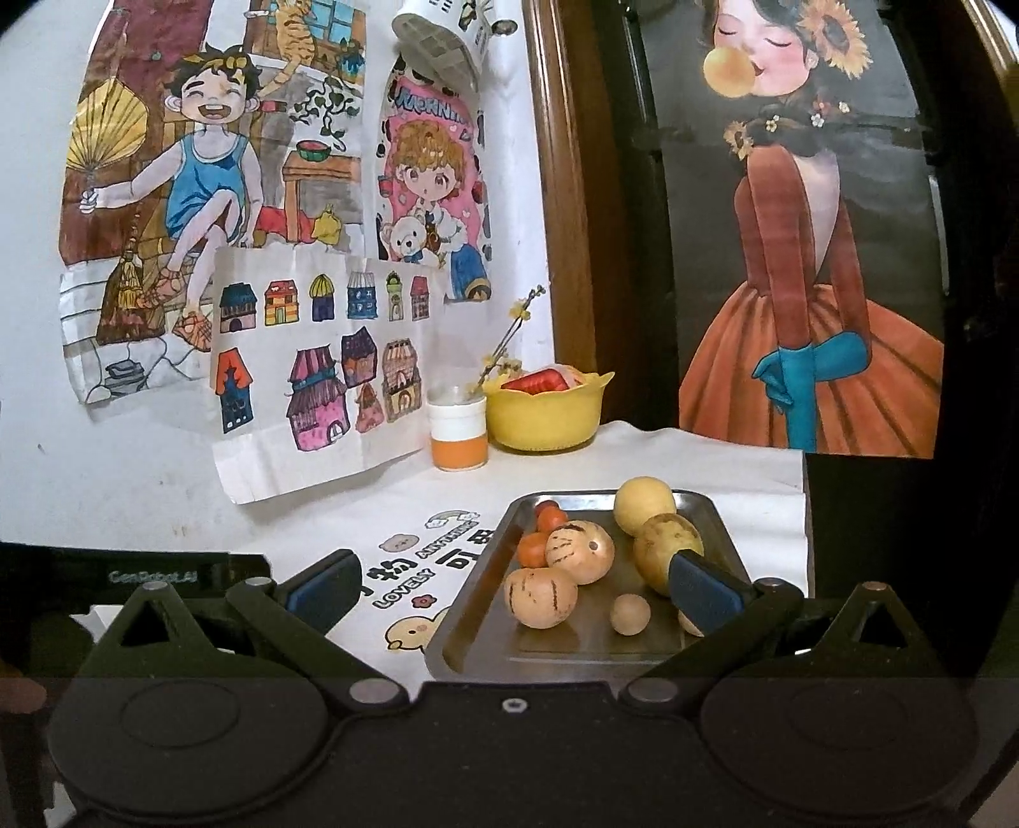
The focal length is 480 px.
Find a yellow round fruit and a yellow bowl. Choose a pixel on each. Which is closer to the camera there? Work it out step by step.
Yellow round fruit: pixel (642, 499), depth ≈ 39.8 cm
Yellow bowl: pixel (549, 421), depth ≈ 66.0 cm
Depths: 39.8 < 66.0
Answer: yellow round fruit
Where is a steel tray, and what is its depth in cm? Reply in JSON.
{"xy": [479, 645], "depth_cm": 28.5}
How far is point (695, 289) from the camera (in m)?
0.891
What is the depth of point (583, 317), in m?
0.801
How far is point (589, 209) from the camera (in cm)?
76.7
